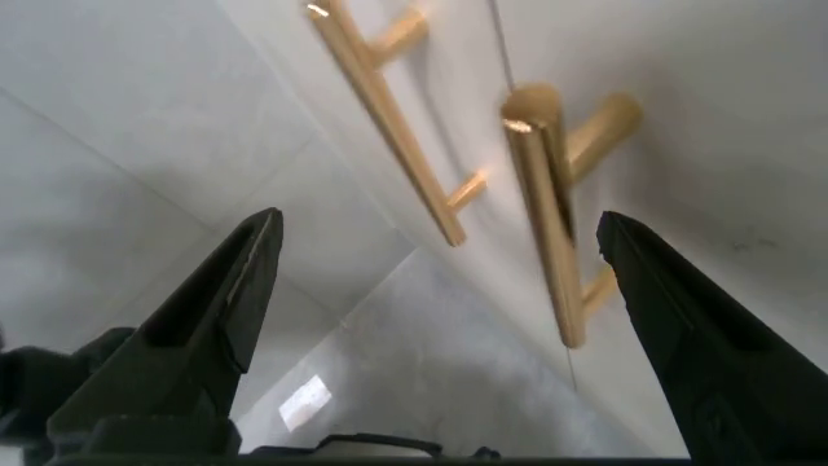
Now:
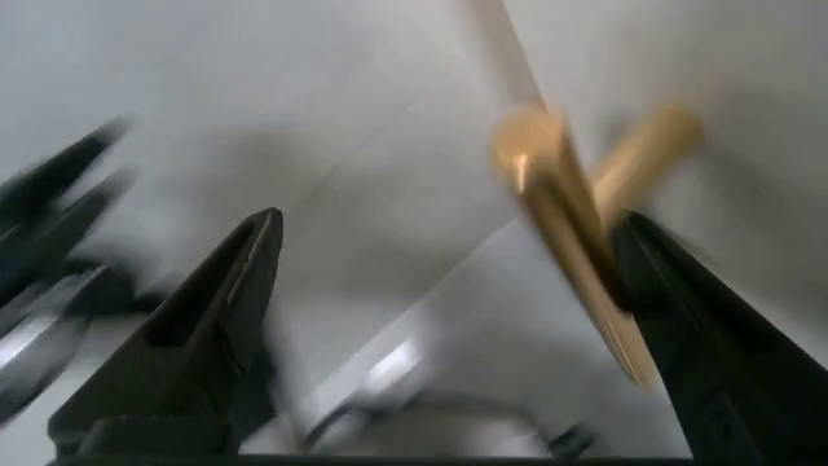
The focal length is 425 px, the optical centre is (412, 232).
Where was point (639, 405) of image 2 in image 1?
[534, 417]
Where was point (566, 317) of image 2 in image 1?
[466, 341]
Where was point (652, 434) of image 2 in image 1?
[551, 444]
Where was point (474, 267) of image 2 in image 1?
[378, 299]
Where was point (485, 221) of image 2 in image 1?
[387, 254]
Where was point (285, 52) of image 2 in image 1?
[169, 98]
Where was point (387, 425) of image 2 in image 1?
out of view
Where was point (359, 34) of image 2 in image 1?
[248, 81]
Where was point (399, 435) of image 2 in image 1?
out of view
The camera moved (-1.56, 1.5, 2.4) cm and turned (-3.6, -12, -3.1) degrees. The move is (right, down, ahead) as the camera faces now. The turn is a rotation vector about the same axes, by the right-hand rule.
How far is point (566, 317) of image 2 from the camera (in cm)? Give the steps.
Match in image 1: (466, 341)
Lens distortion: small
With the camera's turn undone = (466, 341) rotated by (3.6, 12, 3.1) degrees = (553, 323)
Disparity in x = 553 − 566 = -13 px
Pixels from centre = 553 − 412 = 141 px
Depth = (focal length × move right − pixels from centre × move ahead) / disparity = (425 × (-1.56) − 141 × 2.4) / (-13) = (-663 − 338.4) / (-13) = -1001.4 / (-13) = 77.0 cm
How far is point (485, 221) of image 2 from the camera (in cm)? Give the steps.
Match in image 1: (387, 254)
Lens distortion: small
With the camera's turn undone = (387, 254) rotated by (3.6, 12, 3.1) degrees = (476, 228)
Disparity in x = 476 − 485 = -9 px, too small to triangulate
Estimated depth ≈ 88.7 cm
